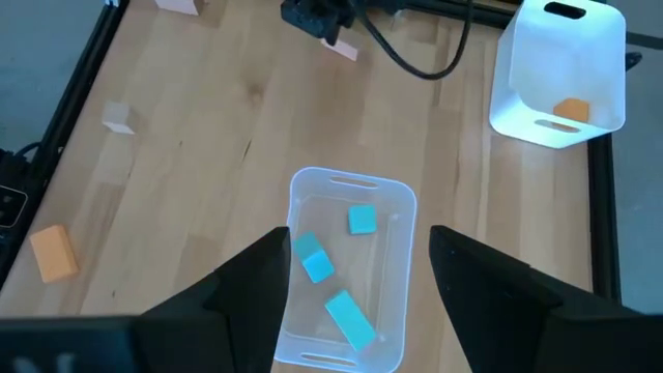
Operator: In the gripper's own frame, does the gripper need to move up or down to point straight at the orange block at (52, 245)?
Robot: Down
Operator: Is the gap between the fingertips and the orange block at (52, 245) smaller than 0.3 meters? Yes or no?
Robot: No
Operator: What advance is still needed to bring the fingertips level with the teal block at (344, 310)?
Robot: 203 millimeters
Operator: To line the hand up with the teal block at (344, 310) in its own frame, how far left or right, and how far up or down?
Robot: 4 millimeters right; 206 millimeters down
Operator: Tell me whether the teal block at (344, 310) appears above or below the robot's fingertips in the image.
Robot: Below
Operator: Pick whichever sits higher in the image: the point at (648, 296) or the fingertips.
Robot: The fingertips
